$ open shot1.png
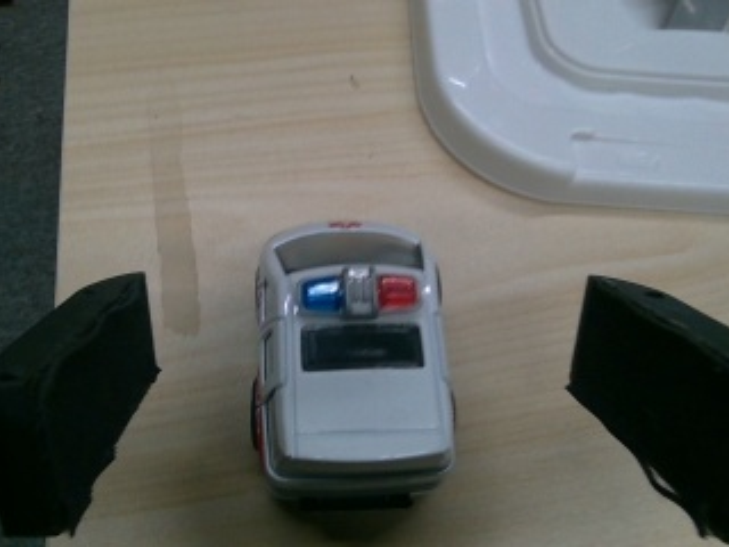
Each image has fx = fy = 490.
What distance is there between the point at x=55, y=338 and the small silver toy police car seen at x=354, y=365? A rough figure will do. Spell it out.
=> Forty-seven millimetres
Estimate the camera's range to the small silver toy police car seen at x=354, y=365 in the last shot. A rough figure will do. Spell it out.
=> Eighty-five millimetres
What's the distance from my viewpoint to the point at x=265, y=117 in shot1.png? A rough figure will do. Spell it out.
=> One hundred fifty-one millimetres
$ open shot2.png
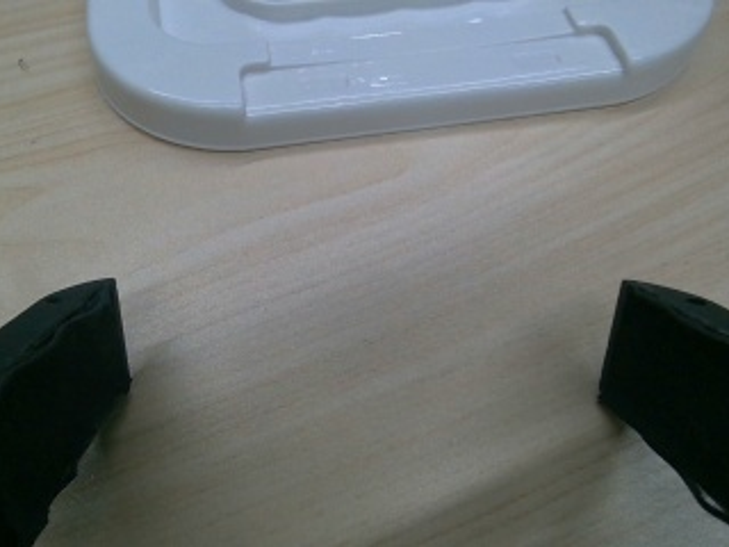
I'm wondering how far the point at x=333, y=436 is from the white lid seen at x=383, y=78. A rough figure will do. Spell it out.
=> Eighty-three millimetres
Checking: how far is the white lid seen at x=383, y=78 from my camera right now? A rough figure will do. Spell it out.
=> One hundred nineteen millimetres
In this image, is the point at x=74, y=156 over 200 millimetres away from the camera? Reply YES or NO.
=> NO
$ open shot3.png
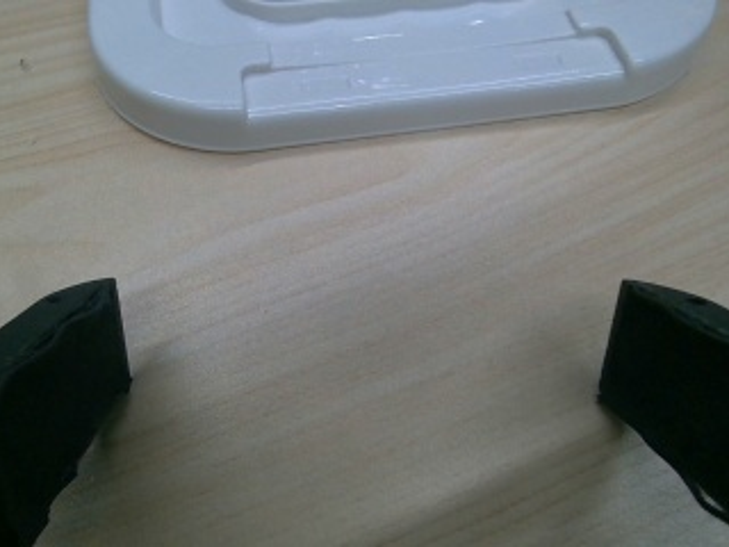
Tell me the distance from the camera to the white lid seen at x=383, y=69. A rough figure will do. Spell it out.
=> One hundred twenty-one millimetres
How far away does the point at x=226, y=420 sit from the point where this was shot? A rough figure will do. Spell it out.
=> Ninety-two millimetres
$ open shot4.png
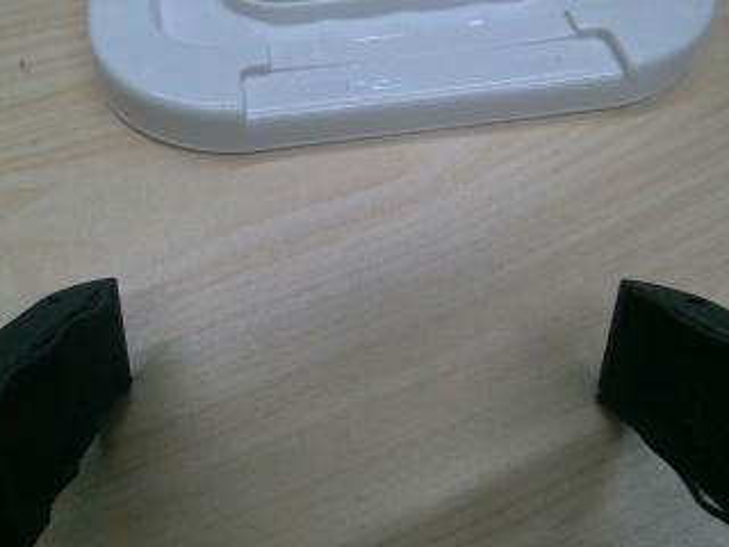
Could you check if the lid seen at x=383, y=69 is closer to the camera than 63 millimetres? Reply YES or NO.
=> NO
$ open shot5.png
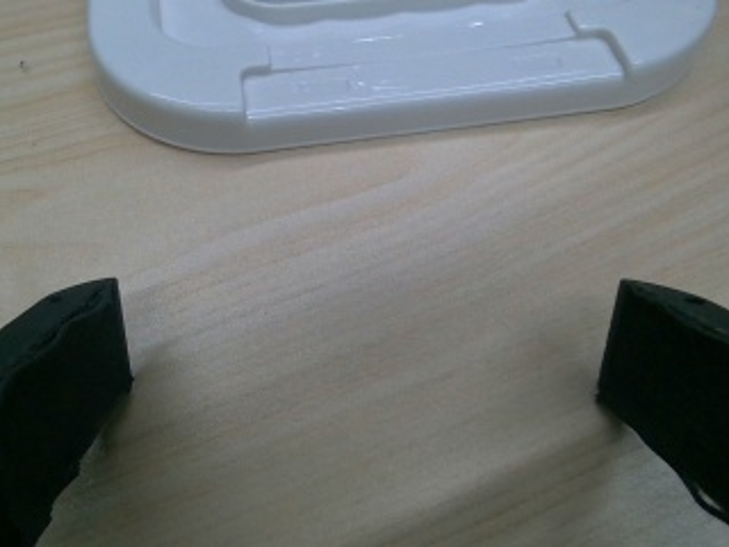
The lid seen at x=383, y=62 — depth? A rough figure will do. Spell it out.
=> One hundred twenty-two millimetres
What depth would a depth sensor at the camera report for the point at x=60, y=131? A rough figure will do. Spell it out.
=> One hundred nineteen millimetres
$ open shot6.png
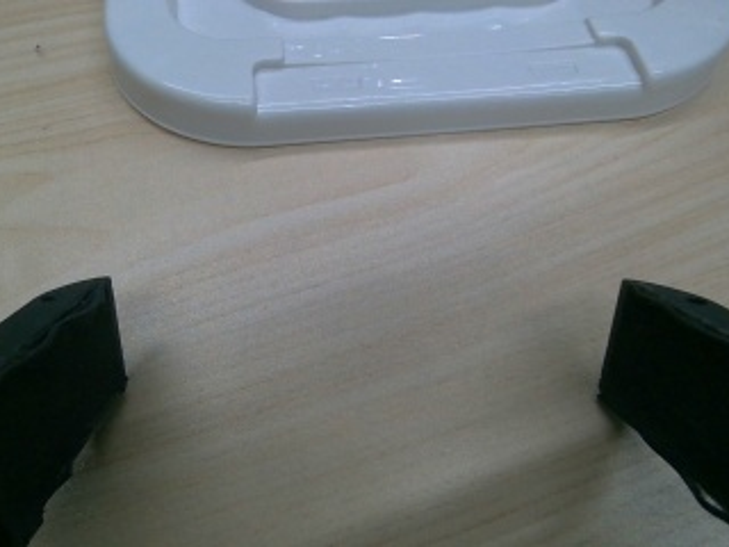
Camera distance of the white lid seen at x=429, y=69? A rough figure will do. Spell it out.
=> One hundred twenty-one millimetres
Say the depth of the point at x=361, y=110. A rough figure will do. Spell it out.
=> One hundred fifteen millimetres
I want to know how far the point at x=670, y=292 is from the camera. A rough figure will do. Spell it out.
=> Eighty-one millimetres
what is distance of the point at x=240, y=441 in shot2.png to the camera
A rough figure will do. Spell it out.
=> Ninety millimetres
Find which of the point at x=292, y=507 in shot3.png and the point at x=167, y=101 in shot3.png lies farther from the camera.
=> The point at x=167, y=101 in shot3.png
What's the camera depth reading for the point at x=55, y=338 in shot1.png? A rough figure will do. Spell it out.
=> Sixty-six millimetres
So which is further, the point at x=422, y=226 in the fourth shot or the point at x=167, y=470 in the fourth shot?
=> The point at x=422, y=226 in the fourth shot
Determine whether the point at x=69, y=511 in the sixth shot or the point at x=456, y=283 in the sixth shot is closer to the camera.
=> The point at x=69, y=511 in the sixth shot
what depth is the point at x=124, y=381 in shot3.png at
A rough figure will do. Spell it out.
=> Ninety-one millimetres
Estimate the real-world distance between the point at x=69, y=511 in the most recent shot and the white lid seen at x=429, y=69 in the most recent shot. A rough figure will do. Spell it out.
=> One hundred twenty millimetres
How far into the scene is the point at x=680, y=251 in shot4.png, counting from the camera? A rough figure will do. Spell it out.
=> One hundred eighteen millimetres
